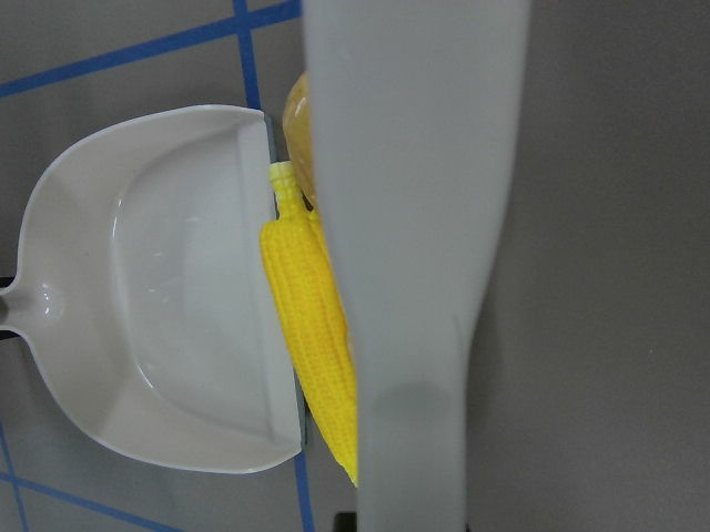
What is the distance between the camera and the spot at pixel <139, 452>?

35.8cm

If I'm looking through this camera, how far away is the spot at pixel <285, 262>?

28.2cm

What's the depth to the spot at pixel <185, 448>?

37.4cm

Which sits further from the lens, the spot at pixel <183, 141> or the spot at pixel <435, 122>?

The spot at pixel <183, 141>

From where this photo was taken, how far away is the spot at pixel <622, 479>?

27.2cm

Quick one: depth of the spot at pixel <492, 330>?

28.7cm

